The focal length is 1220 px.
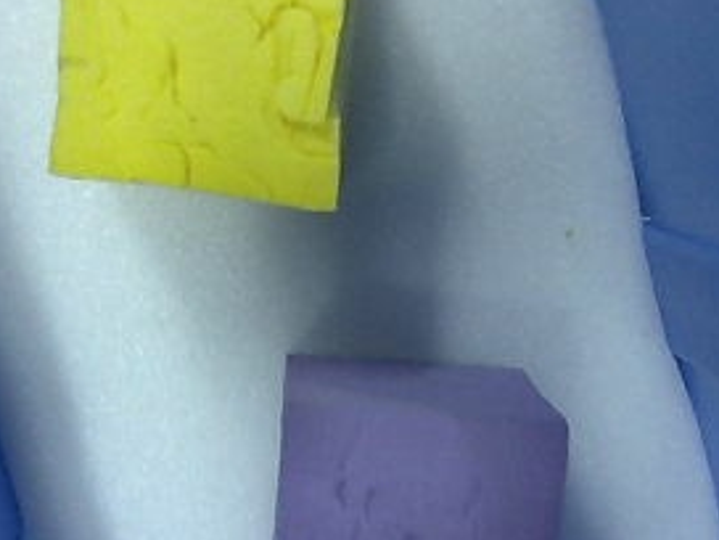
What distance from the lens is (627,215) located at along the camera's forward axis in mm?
299

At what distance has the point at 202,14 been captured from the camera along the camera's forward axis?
233 mm

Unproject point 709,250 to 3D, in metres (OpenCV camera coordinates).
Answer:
(0.072, -0.004, 0.250)

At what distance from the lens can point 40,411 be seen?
0.986 feet

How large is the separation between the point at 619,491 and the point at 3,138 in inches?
6.82

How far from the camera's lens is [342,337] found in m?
0.300

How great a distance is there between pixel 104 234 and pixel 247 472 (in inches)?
2.68

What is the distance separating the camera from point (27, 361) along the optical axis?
0.982 ft

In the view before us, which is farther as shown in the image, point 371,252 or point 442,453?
point 371,252

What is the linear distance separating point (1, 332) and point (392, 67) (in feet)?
0.376

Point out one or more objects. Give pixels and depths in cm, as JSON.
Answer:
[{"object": "yellow block", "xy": [199, 27], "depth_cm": 23.3}, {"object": "purple block", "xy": [408, 530], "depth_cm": 23.7}]

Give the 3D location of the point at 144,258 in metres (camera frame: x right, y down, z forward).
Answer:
(-0.052, -0.003, 0.297)

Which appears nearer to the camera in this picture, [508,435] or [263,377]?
[508,435]

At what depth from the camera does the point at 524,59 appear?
11.59 inches

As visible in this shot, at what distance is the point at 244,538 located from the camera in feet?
0.994

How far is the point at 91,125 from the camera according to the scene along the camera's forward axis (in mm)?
234

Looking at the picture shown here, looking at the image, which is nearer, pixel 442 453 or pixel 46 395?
pixel 442 453

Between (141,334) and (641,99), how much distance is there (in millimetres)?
130
